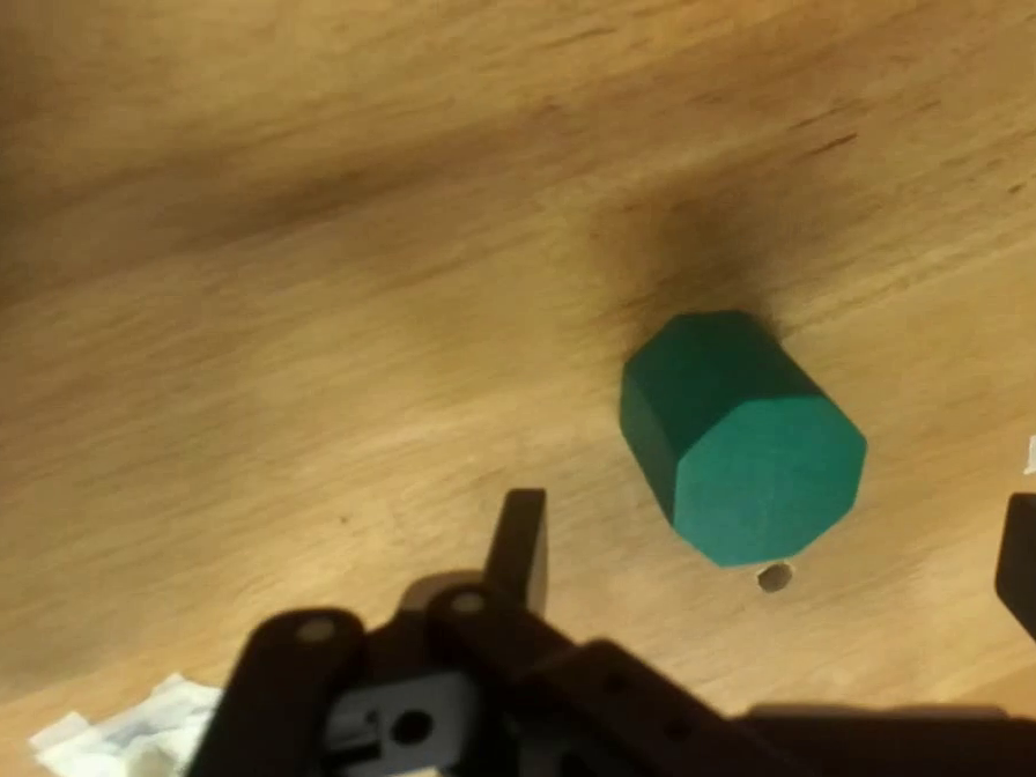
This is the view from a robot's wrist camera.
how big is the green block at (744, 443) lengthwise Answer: 5.1 cm
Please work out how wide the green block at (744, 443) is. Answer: 3.6 cm
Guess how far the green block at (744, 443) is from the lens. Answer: 15.0 cm
